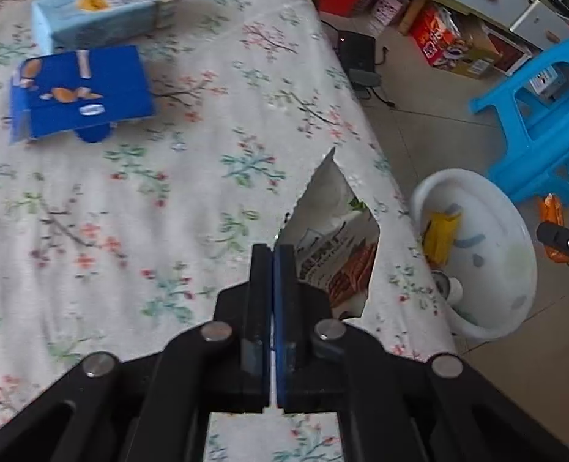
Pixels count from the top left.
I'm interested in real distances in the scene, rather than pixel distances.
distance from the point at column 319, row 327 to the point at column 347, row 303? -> approximately 10.1 cm
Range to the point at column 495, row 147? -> approximately 101.4 cm
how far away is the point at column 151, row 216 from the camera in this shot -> approximately 22.3 cm
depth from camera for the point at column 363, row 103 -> approximately 83.4 cm
